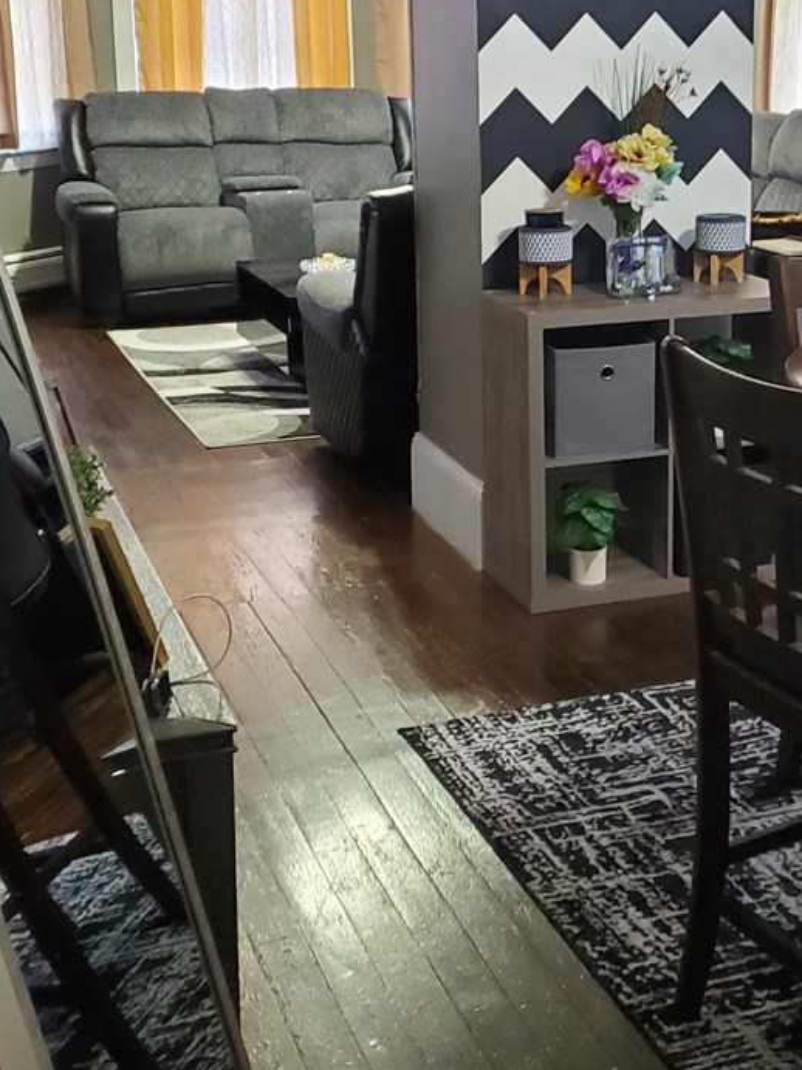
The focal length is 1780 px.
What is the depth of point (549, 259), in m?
4.473
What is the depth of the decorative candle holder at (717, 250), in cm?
472.9
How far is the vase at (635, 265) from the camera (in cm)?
455.7
